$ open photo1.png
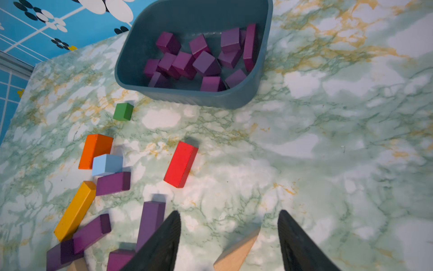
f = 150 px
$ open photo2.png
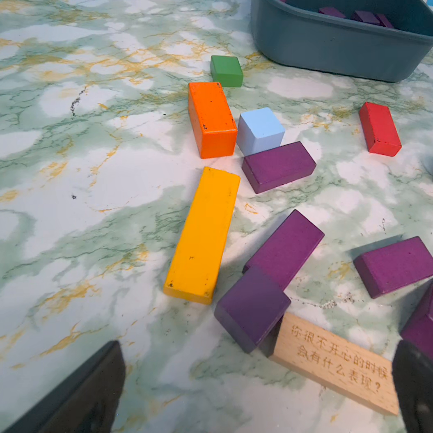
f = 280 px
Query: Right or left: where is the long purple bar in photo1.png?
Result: Left
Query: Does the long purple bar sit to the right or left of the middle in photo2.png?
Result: Right
